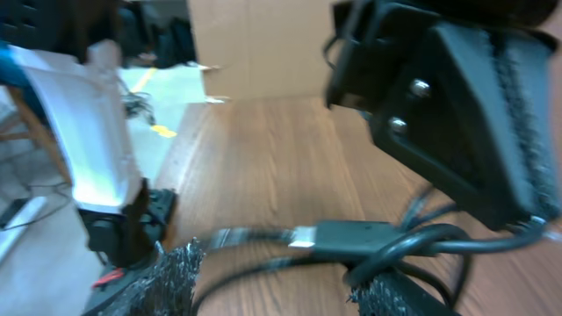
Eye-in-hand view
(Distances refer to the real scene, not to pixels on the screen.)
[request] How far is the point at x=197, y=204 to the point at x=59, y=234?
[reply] 140.4 cm.
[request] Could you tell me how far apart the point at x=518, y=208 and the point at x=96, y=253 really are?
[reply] 45.1 cm.
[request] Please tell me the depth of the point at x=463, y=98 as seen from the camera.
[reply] 10.4 cm.
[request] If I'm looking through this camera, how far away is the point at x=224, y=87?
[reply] 87.4 cm.
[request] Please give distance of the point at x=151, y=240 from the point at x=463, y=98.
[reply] 46.8 cm.
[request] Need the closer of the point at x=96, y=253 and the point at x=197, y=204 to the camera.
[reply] The point at x=96, y=253.
